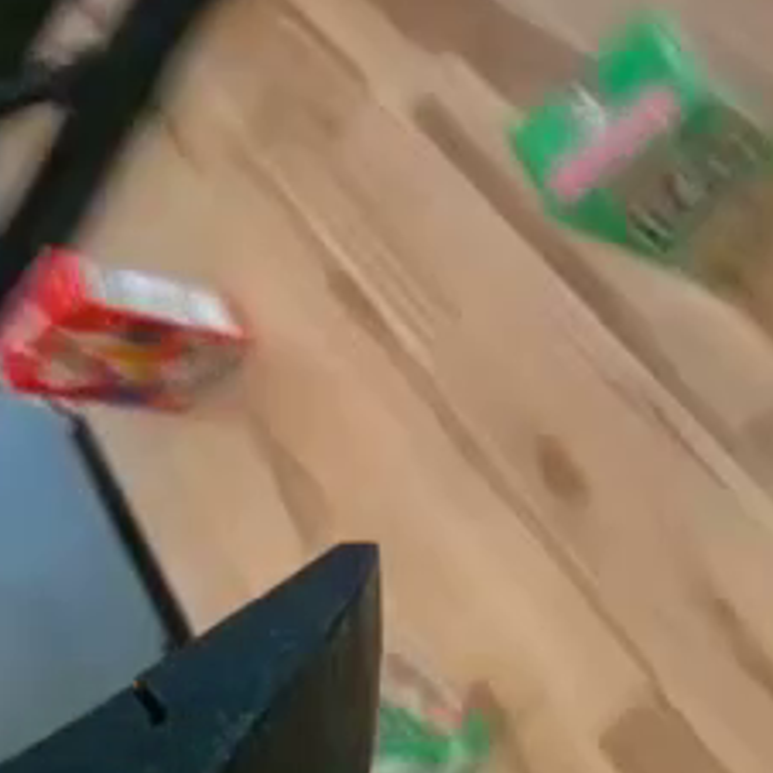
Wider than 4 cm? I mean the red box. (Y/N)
Y
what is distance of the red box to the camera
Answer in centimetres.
61.6 cm
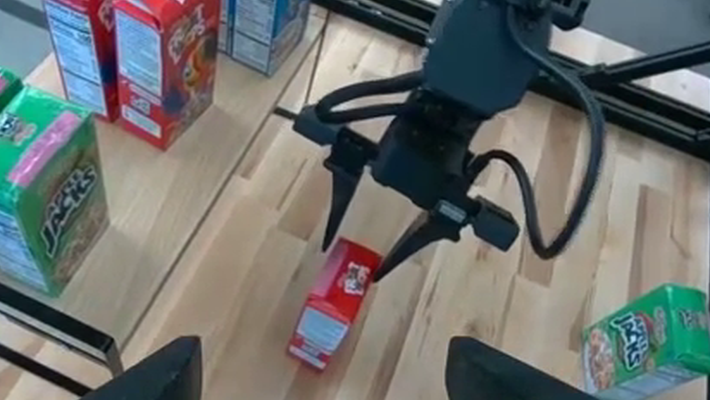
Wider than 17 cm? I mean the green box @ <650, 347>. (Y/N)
N
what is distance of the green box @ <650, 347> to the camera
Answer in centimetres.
49.3 cm
